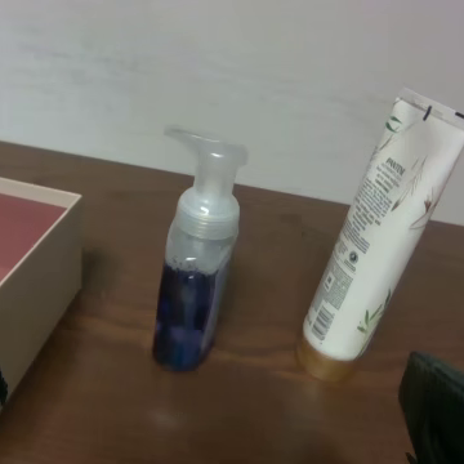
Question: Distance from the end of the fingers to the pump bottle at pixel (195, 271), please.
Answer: The pump bottle at pixel (195, 271) sits 172mm from the gripper's fingertips.

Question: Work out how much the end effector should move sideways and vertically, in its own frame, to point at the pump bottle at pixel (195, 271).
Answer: The sideways and vertical offset from the gripper's axis to the pump bottle at pixel (195, 271) is 1mm left and 64mm down.

